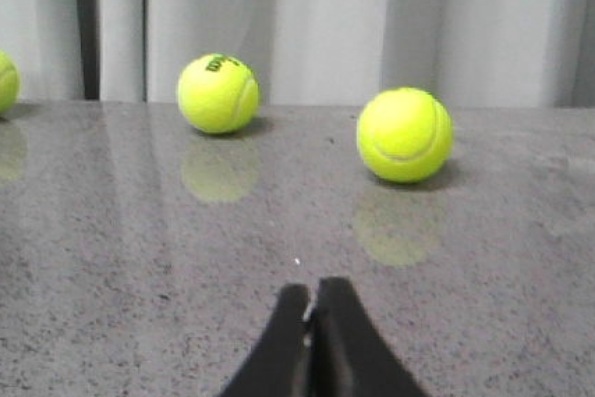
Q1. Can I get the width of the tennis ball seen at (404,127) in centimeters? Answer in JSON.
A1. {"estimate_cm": 6.2}

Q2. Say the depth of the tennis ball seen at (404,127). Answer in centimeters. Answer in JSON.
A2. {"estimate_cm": 44.9}

